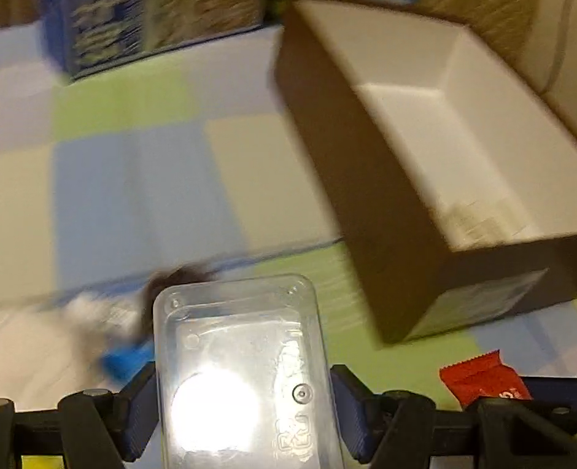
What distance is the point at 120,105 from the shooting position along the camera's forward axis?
0.442 metres

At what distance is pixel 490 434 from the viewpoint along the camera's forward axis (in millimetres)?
78

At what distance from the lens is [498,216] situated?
1.348 ft

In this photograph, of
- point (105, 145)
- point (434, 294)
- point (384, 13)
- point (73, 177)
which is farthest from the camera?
point (384, 13)

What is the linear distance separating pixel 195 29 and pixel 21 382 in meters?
0.468

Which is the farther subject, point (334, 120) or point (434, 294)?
point (334, 120)

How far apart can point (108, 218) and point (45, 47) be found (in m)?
0.280

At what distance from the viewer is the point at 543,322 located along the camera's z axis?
0.378 meters

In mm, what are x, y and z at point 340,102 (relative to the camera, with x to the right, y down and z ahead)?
(42, -105, 354)

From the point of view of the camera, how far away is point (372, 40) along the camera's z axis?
0.510 metres

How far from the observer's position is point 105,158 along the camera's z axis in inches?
15.35

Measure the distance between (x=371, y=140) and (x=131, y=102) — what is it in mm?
269

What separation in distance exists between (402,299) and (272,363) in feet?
0.585

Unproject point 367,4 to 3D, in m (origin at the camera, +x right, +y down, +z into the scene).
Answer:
(0.093, -0.261, 0.470)

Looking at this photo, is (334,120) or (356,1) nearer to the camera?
(334,120)

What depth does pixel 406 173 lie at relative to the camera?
0.276 meters

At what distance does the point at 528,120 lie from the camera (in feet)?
1.481

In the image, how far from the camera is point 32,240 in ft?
1.046

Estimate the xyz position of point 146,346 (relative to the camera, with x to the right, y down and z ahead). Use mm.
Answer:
(-94, 74, 287)

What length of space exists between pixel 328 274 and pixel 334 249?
2.8 cm

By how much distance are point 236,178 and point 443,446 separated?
342 mm

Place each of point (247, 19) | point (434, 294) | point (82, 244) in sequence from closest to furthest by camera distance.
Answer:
point (434, 294)
point (82, 244)
point (247, 19)

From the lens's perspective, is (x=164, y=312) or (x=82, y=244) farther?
(x=82, y=244)
